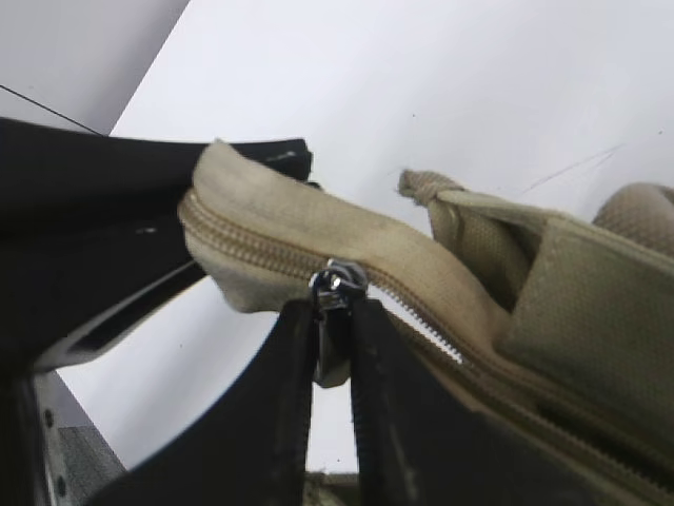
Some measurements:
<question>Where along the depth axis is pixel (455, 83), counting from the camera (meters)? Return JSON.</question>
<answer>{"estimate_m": 0.330}</answer>
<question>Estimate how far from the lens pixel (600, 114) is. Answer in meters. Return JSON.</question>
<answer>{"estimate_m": 0.283}</answer>
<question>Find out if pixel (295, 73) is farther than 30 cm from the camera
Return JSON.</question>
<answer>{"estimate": true}</answer>
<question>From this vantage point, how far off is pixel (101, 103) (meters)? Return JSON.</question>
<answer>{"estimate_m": 0.583}</answer>
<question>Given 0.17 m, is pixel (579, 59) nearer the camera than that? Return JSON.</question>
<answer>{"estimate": false}</answer>
